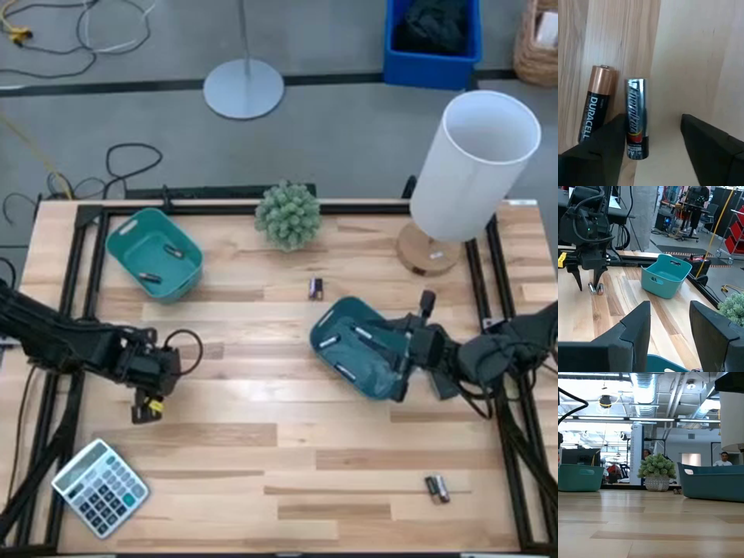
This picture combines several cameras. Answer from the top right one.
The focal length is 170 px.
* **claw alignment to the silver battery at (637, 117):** left 10 mm and up 11 mm
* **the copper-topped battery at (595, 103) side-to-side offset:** left 34 mm
